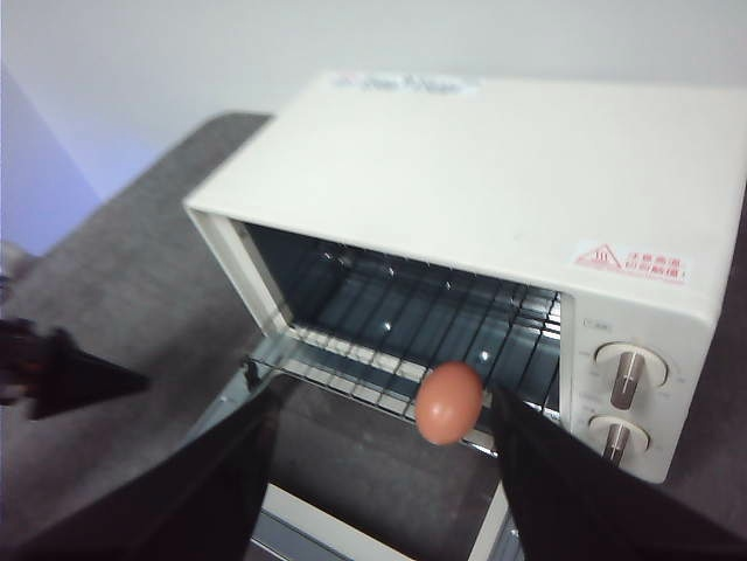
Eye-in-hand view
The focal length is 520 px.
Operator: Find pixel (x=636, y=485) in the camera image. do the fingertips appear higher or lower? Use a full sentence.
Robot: The fingertips are higher in the camera image.
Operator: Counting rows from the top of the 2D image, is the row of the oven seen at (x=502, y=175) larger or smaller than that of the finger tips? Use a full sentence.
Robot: The row number is smaller for the oven seen at (x=502, y=175).
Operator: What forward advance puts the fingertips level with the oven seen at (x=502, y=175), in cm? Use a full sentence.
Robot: Looking down the gripper's axis, the fingertips are behind the oven seen at (x=502, y=175) by 24.2 centimetres.
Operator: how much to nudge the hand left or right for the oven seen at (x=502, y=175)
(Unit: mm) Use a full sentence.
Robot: The left/right displacement of the oven seen at (x=502, y=175) relative to the tool tip is 78 millimetres to the right.
